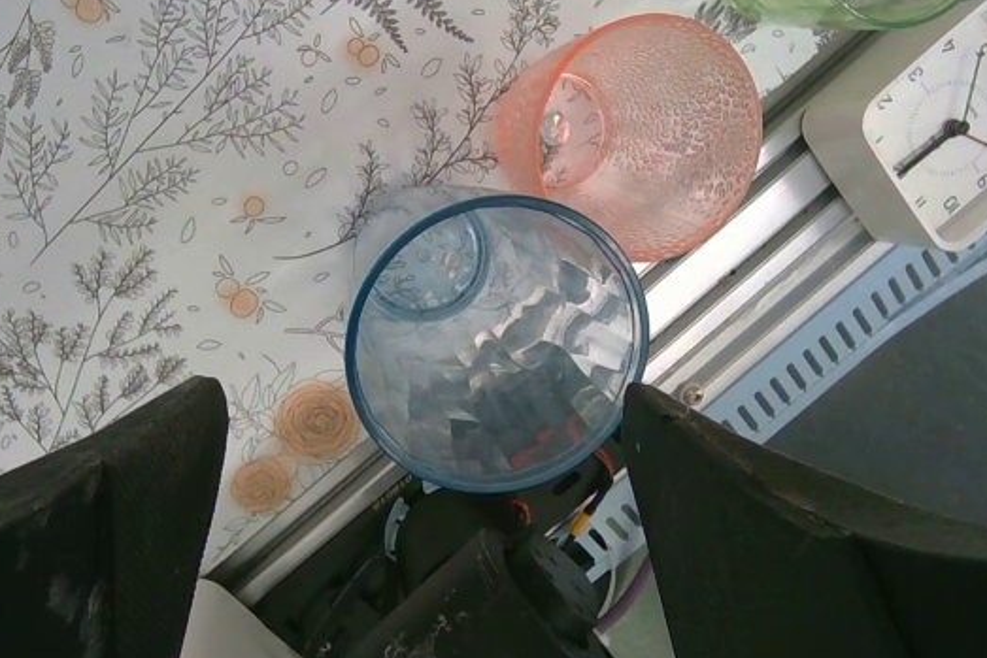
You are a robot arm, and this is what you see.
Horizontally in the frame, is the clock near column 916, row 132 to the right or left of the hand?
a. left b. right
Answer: b
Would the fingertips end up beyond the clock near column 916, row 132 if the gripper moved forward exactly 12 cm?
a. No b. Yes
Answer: a
